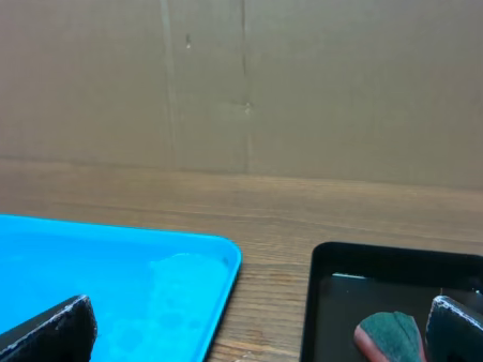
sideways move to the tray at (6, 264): Left 0.306 m
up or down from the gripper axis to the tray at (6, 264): Down
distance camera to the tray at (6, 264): 0.415 m
